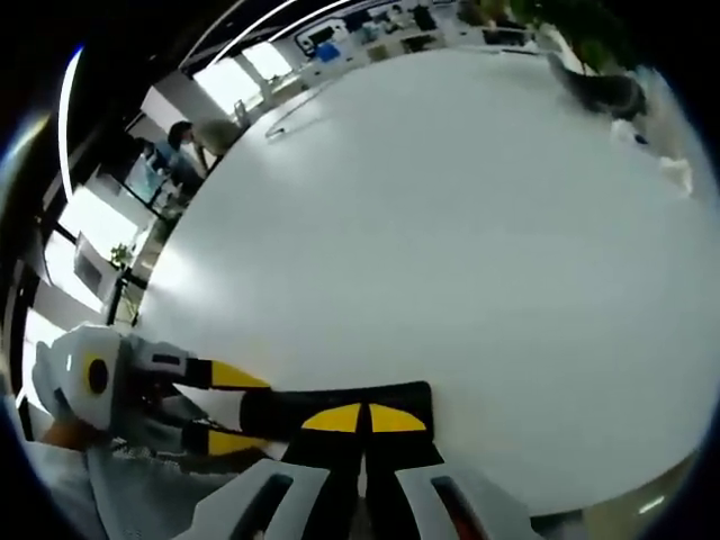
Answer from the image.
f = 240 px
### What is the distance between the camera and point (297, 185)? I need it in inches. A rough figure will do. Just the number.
12

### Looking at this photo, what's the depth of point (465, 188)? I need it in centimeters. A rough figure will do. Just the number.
18

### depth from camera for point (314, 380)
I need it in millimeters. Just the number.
165

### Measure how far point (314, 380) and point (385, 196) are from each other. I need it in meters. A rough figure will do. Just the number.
0.18

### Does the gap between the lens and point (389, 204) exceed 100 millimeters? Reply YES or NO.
YES

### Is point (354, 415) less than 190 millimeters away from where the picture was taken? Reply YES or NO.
YES

